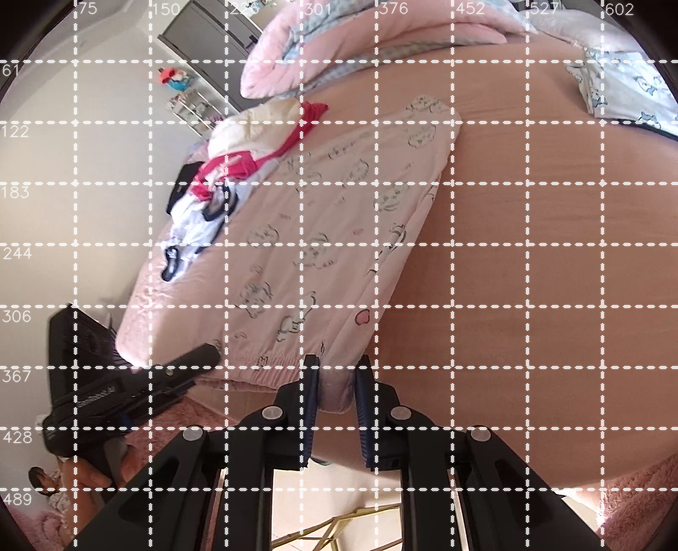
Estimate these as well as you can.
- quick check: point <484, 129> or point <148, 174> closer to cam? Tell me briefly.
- Going with point <484, 129>.
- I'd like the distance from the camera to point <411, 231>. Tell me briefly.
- Close to 16.4 cm.
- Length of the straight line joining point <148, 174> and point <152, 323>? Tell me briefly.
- That's roughly 194.6 cm.
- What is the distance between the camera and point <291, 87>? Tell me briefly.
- It's roughly 67.2 cm from the lens.
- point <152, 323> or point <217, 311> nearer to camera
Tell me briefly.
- Point <217, 311>, I think.
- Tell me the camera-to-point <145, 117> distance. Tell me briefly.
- It's 145.9 cm away.
